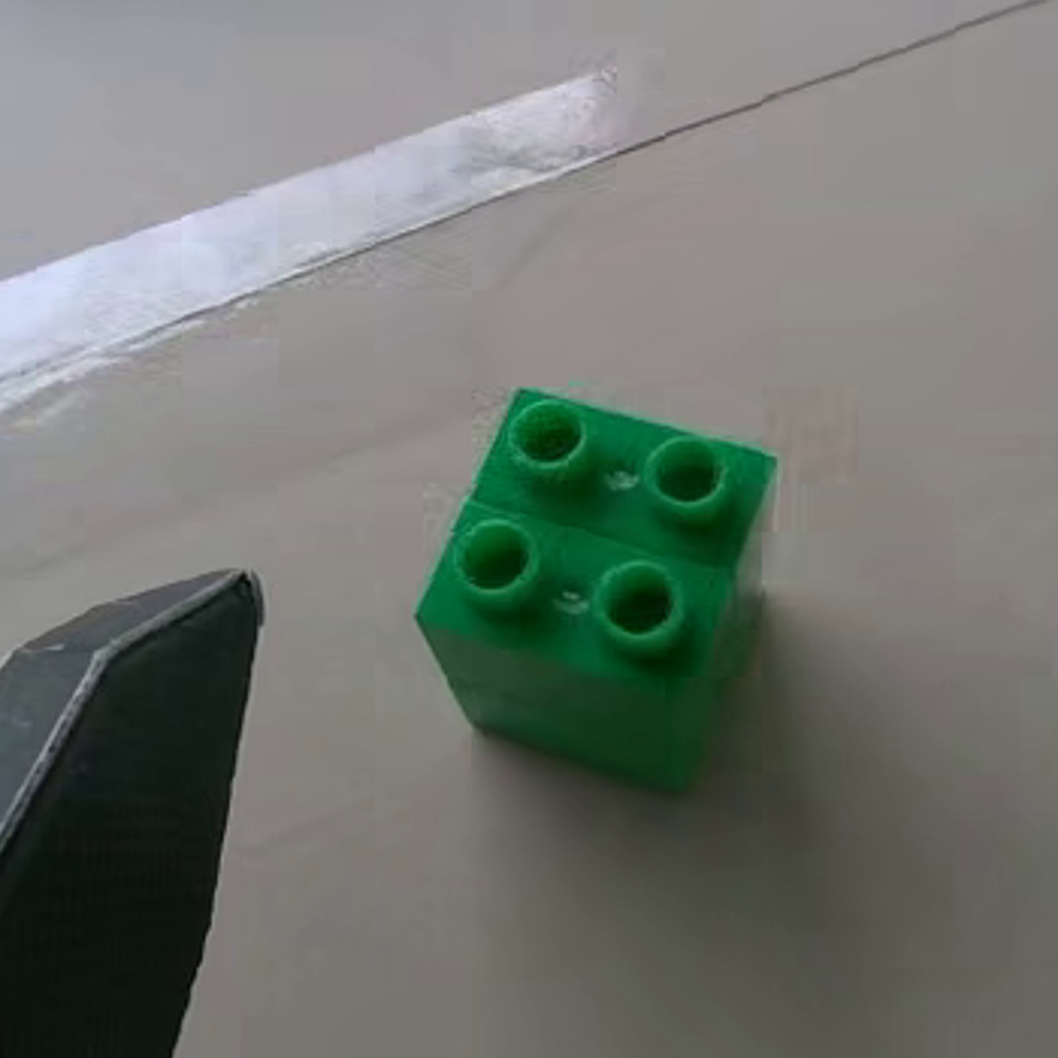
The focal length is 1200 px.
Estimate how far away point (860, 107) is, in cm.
18.7
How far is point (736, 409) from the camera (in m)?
0.167
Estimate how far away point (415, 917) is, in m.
0.141
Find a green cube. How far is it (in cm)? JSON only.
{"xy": [584, 621], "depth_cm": 12.3}
